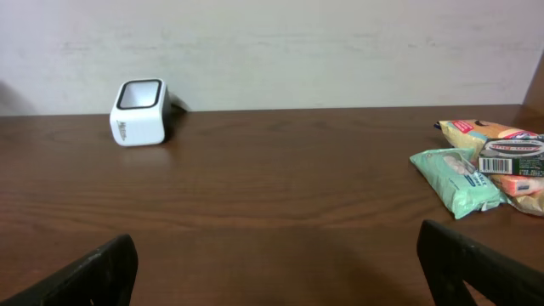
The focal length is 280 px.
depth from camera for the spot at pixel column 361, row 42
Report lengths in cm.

around 53 centimetres

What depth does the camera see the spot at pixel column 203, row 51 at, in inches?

around 22 inches

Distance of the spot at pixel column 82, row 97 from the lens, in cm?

around 61 centimetres

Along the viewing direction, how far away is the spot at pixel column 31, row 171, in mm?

around 430 millimetres

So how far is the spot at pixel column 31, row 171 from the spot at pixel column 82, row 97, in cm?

around 24 centimetres

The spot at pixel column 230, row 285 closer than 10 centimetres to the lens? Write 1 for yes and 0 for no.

0

